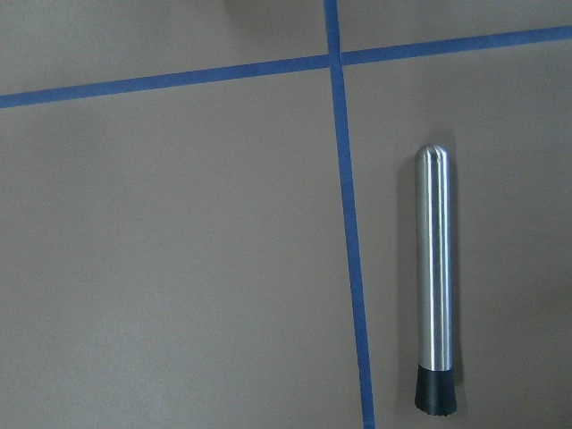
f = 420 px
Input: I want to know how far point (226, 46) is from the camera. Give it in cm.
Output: 32.1 centimeters
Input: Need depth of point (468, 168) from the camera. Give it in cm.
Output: 32.4 centimeters
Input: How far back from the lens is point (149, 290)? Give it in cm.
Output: 34.7 centimeters
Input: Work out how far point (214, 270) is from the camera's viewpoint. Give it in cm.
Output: 34.3 centimeters
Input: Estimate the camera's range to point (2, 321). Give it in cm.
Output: 35.6 centimeters
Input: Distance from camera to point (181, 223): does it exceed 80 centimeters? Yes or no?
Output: no
